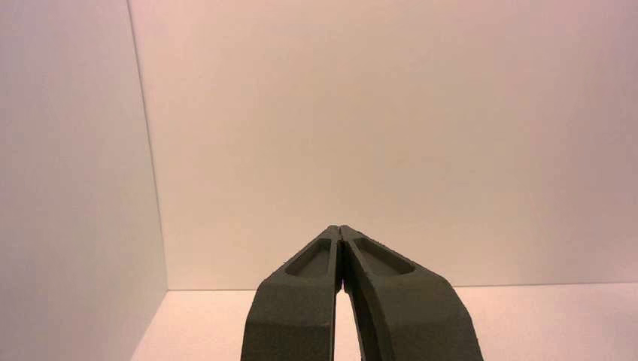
is point <572, 250> more distant from the lens than point <593, 121>
yep
Identify whichever of point <229, 235> and point <504, 73> lies farther from the camera. Answer in a sentence.
Of point <229, 235> and point <504, 73>, the more distant from the viewpoint is point <229, 235>.
Say the depth of point <274, 213>. [inches] Answer in a sentence.
The camera's distance to point <274, 213> comes out to 24.5 in.
distance point <229, 235> and point <593, 121>
[inches] Answer in a sentence.
Point <593, 121> lies at a distance from point <229, 235> of about 27.9 in.
